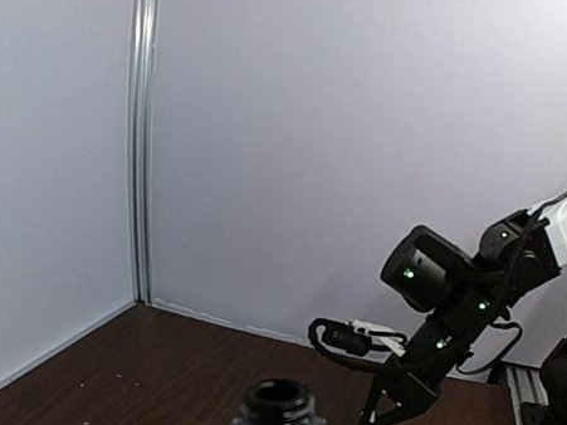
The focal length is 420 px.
Q1. So how far away from us is the spot at (297,127) in this picture? Say it as you would aloud.
A1. sixty-nine centimetres

Q2. farther from camera: the spot at (6,111) or the spot at (391,297)?
A2. the spot at (391,297)

Q3. For this photo, is the spot at (47,1) or the spot at (108,262) closer to the camera?
A3. the spot at (47,1)

Q4. Estimate how far from the lens the spot at (138,3) is. Say it as you would aloud.
A4. seventy-one centimetres

Q5. Depth of the spot at (380,247) from the viewer? Say it as you would aloud.
A5. sixty-nine centimetres

Q6. Distance of the spot at (108,262) relative to the spot at (6,111)? Say it as you would aloud.
A6. thirty-six centimetres

